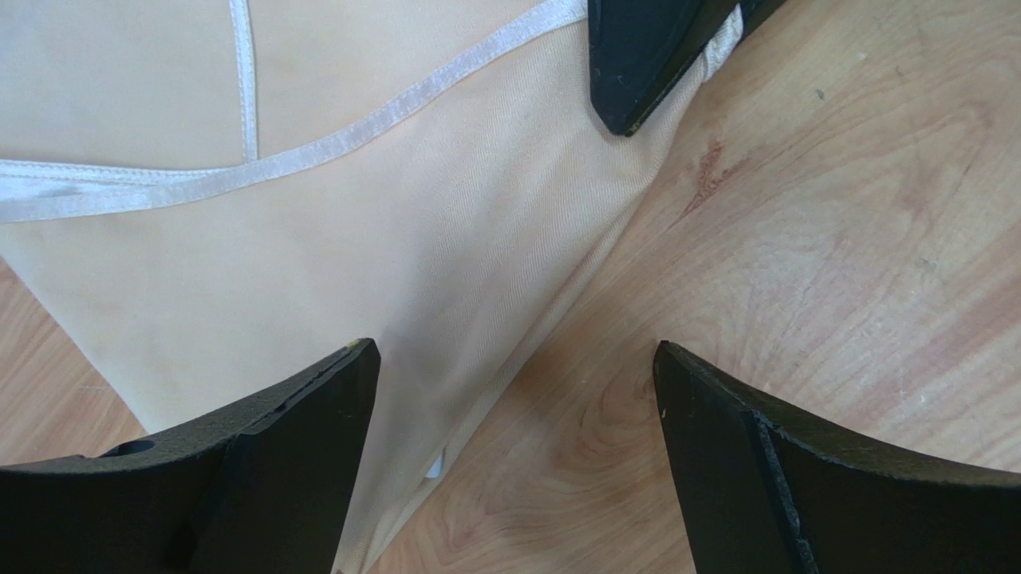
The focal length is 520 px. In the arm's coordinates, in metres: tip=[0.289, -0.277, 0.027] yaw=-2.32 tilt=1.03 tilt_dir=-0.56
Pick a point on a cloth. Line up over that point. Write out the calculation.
Cloth: at (373, 184)
Spot straight below the gripper: (530, 357)
Gap right in the picture: about -0.057 m
Gap up in the picture: about 0.059 m
Picture right, in the arm's axes = (cos(yaw), sin(yaw)) = (cos(-2.32), sin(-2.32)) = (-0.681, -0.732)
Picture up, in the arm's axes = (-sin(yaw), cos(yaw)) = (0.732, -0.681)
Move = gap right * picture right + gap up * picture up = -0.057 * (-0.681, -0.732) + 0.059 * (0.732, -0.681) = (0.082, 0.002) m
New position = tip + move = (0.289, -0.277) + (0.082, 0.002) = (0.371, -0.275) m
Distance to move = sqrt(0.082^2 + 0.002^2) = 0.082 m
Lined up already (within 0.02 m)? 0.082 >= 0.02, so no
